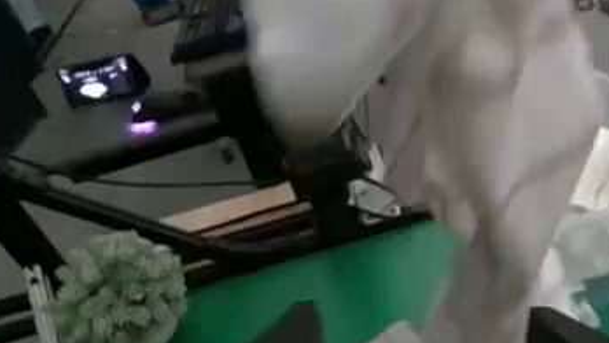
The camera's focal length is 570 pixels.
In this picture, how far from the camera is pixel <181, 149>? Its depth is about 42.2 in.
Which of pixel <583, 228> or pixel <181, 300> is the shorter distance from the camera? Pixel <583, 228> sits closer.
I want to know how far pixel <67, 195> is from pixel <51, 133>. They're about 20.5 in apart.
Estimate the distance from the camera to pixel <142, 156>. 41.6 in, roughly.
Depth estimate for pixel <331, 310>, please. Somewhere near 26.6 in.
Pixel <51, 133> — depth? The camera is 45.8 in from pixel <51, 133>.
